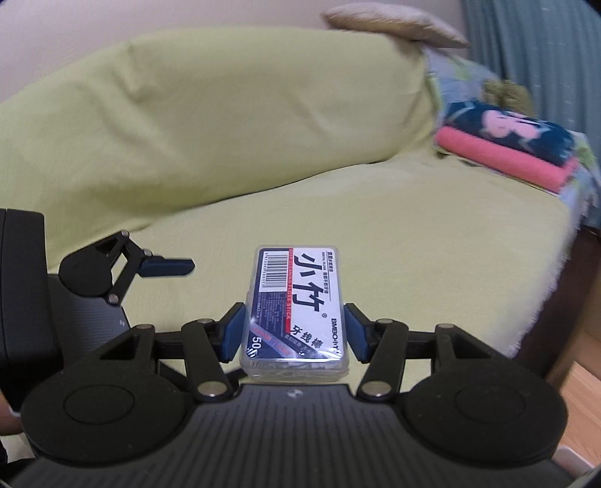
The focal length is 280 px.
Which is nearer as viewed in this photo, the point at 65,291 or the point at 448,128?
the point at 65,291

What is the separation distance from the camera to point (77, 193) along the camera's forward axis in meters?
0.46

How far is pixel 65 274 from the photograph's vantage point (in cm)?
11.0

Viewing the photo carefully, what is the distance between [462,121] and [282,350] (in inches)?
38.55

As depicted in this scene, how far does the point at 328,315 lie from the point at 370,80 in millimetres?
787

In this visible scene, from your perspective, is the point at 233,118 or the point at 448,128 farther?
the point at 448,128

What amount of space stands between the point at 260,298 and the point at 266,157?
56.9 cm

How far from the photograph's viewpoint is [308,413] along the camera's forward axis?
50 mm

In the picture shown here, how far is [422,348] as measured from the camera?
8.3 cm

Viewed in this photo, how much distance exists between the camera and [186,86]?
51.2 centimetres

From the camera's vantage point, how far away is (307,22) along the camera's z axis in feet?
2.75

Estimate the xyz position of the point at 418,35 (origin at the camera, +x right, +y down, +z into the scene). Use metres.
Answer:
(0.418, -0.699, 0.690)

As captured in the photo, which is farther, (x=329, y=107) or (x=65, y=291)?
(x=329, y=107)

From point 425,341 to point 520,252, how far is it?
16.04 inches

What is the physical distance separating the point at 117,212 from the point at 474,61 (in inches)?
78.76

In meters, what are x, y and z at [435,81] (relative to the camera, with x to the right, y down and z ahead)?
(0.494, -0.564, 0.776)

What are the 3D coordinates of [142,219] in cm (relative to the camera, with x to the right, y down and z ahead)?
(-36.1, -5.2, 59.4)

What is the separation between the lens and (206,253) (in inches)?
17.66

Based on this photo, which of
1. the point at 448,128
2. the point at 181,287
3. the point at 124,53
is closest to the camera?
the point at 181,287

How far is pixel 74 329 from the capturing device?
0.10 metres

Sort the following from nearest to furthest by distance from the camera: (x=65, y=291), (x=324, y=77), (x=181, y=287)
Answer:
(x=65, y=291) → (x=181, y=287) → (x=324, y=77)

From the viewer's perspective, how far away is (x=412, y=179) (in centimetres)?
62.6

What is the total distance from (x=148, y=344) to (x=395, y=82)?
918mm
